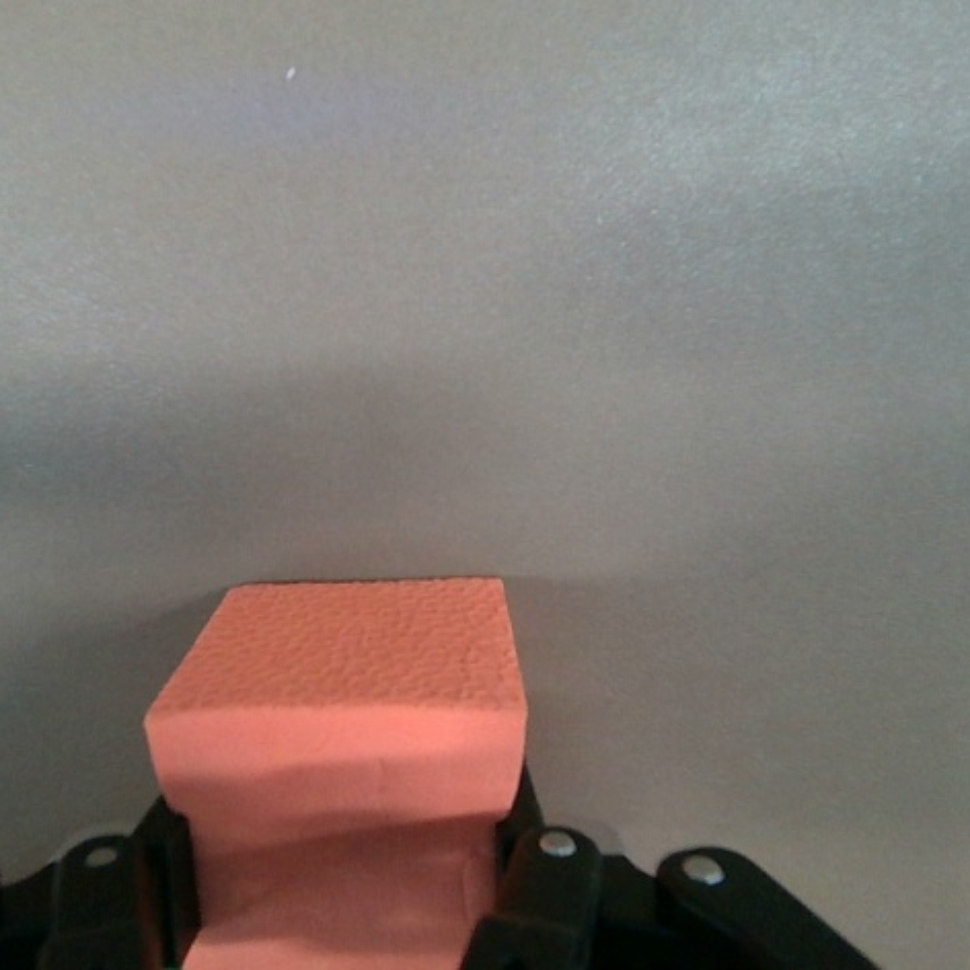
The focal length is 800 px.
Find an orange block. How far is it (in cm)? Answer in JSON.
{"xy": [333, 728], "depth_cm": 12.0}
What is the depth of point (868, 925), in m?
0.192
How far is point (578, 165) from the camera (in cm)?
15.8
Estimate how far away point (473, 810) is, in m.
0.123
